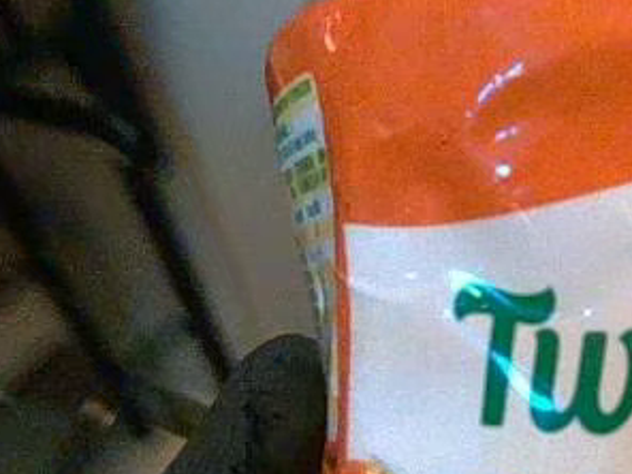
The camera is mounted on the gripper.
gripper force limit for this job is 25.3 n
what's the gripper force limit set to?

25.3 n

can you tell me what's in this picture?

a close-up of a shiny orange and white package with green lettering, with a dark gripper finger at the bottom and a blurry background.

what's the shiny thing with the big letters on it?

a plastic package

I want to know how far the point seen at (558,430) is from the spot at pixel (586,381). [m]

0.004 m

